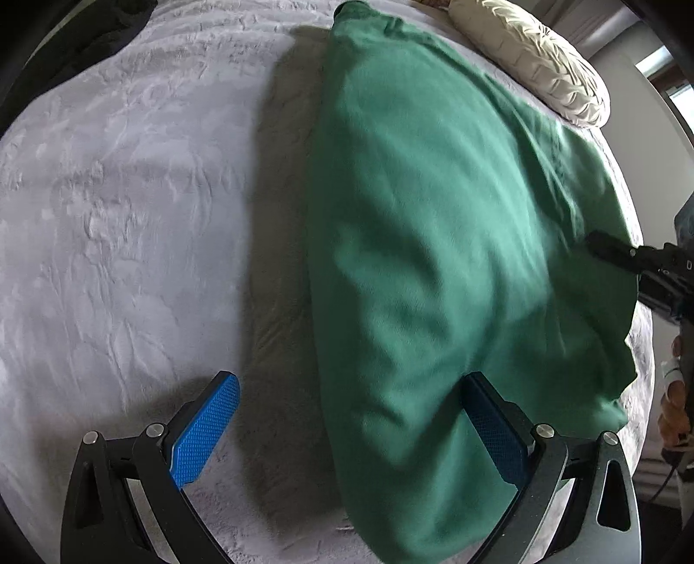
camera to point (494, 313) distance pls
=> In this image, the depth of point (494, 313) is roughly 4.5 inches.
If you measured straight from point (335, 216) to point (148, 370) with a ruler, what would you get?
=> The estimated distance from point (148, 370) to point (335, 216) is 4.4 inches.
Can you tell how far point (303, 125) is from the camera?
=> Measured from the camera, point (303, 125) is 5.4 inches away.
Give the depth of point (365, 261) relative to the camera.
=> From the viewpoint of this photo, point (365, 261) is 3.8 inches away.
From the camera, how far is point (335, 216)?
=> The distance from the camera to point (335, 216) is 3.9 inches.
